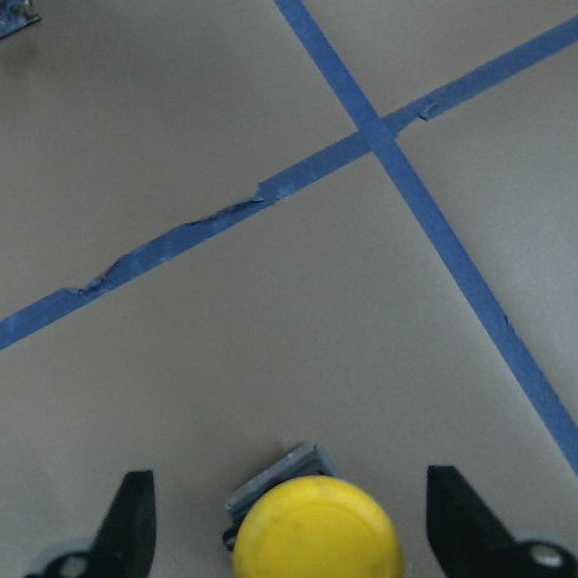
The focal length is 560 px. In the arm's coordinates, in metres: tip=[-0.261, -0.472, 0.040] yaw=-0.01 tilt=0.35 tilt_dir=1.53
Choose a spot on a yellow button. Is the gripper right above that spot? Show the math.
Yellow button: pixel (314, 526)
Where the gripper would land: (288, 490)
Offset right in the picture ~ 0.004 m
Offset up in the picture ~ -0.006 m
Picture right, in the arm's axes = (cos(yaw), sin(yaw)) = (cos(-0.01), sin(-0.01)) = (1.000, -0.010)
Picture up, in the arm's axes = (-sin(yaw), cos(yaw)) = (0.010, 1.000)
Move = offset right * picture right + offset up * picture up = 0.004 * (1.000, -0.010) + (-0.006) * (0.010, 1.000) = (0.004, -0.006) m
Goal = tip + move = (-0.261, -0.472) + (0.004, -0.006) = (-0.257, -0.478) m
Length of the move = sqrt(0.004**2 + (-0.006)**2) = 0.007 m
Lined up (within 0.02 m)? 0.007 < 0.02, so yes
